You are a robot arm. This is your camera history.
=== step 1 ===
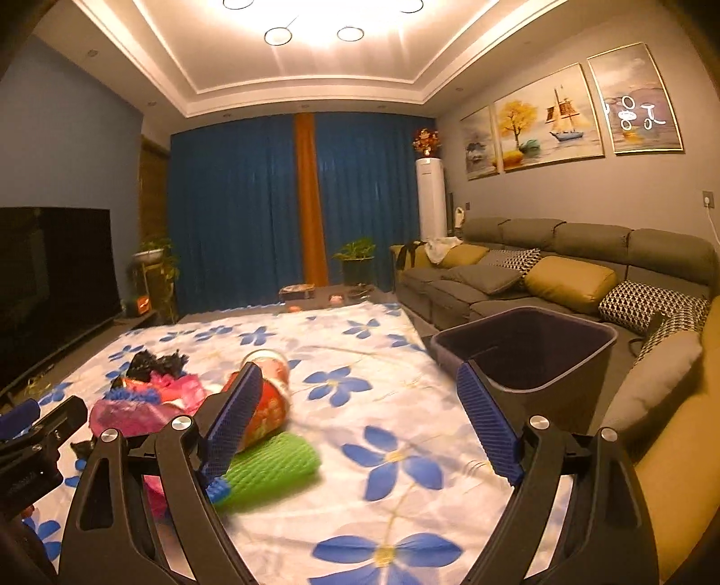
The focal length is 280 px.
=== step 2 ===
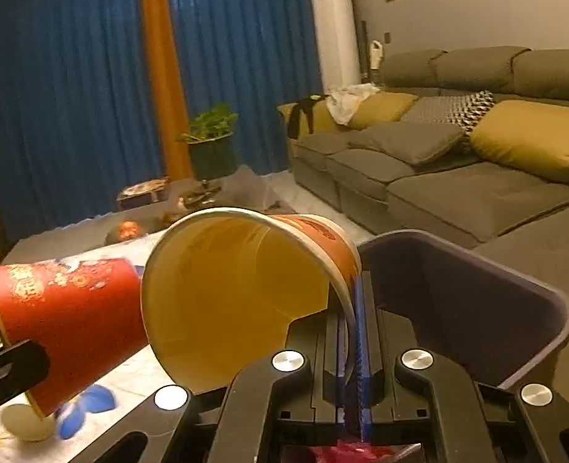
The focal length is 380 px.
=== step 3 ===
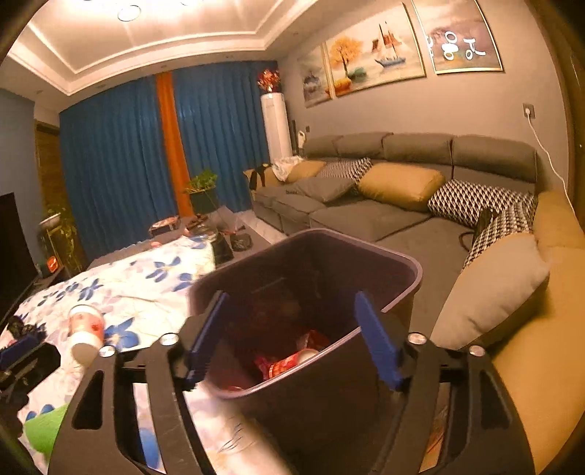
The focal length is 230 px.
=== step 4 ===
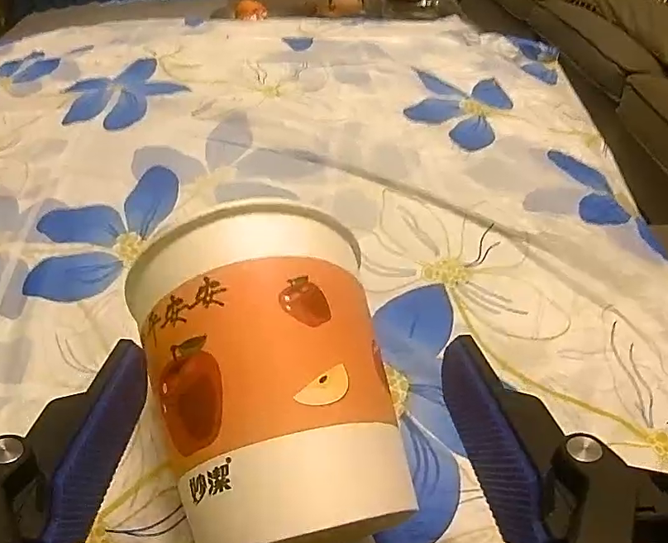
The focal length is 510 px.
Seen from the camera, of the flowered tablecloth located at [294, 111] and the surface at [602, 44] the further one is the surface at [602, 44].
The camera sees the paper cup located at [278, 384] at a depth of ten centimetres.
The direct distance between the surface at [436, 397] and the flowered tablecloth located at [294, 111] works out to twenty centimetres.
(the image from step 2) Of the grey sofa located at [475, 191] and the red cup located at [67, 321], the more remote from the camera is the grey sofa.
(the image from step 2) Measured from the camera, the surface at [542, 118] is one hundred twenty-three centimetres away.
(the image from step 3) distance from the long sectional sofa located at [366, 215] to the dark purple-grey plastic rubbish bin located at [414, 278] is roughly one hundred nineteen centimetres
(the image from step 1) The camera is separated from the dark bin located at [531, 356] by forty-four centimetres.
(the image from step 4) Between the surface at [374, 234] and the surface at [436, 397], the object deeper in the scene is the surface at [374, 234].
